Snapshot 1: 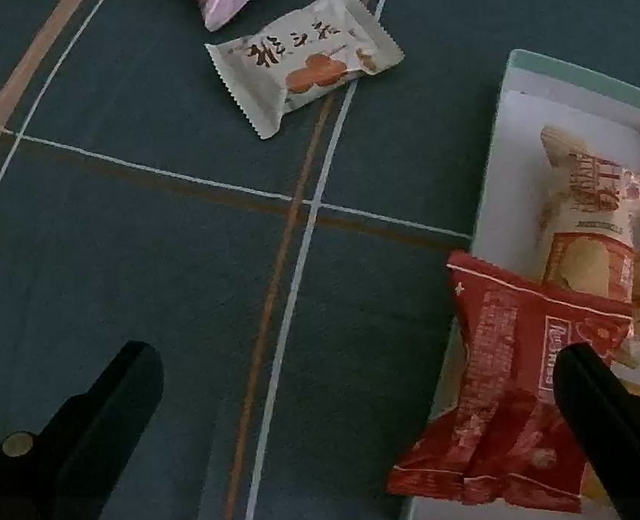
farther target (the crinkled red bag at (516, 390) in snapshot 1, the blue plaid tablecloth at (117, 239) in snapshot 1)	the blue plaid tablecloth
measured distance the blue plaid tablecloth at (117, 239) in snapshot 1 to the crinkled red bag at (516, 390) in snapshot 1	19.1 cm
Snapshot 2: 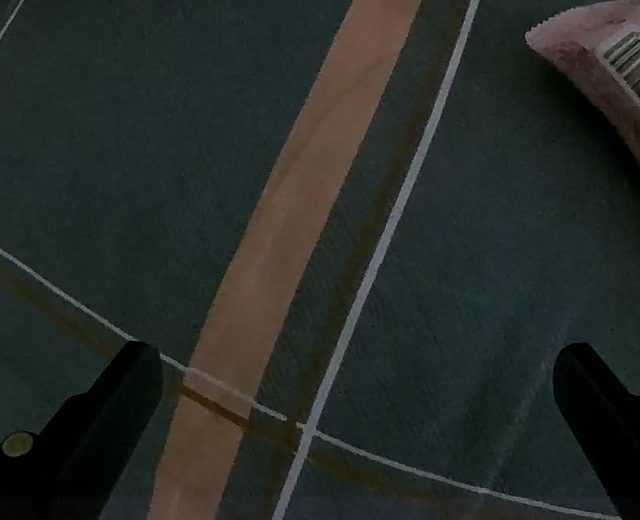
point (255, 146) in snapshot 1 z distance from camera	22.3 cm
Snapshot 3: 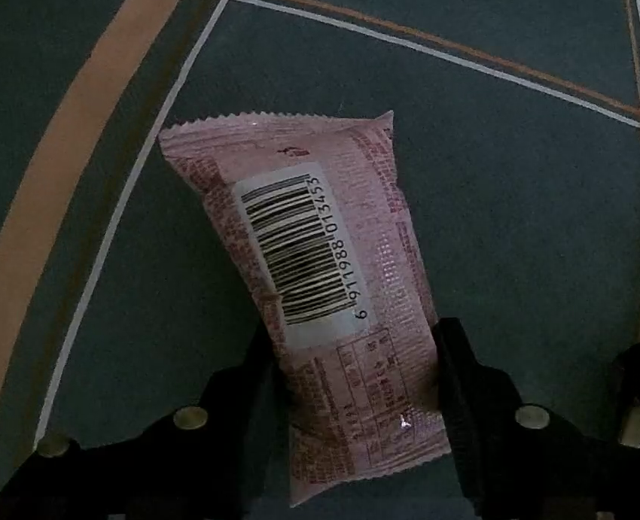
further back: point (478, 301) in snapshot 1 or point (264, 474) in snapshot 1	point (264, 474) in snapshot 1
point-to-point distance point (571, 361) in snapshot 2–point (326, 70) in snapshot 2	12.5 cm
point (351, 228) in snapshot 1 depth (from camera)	20.9 cm
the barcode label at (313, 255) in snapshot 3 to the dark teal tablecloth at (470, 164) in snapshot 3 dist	8.0 cm
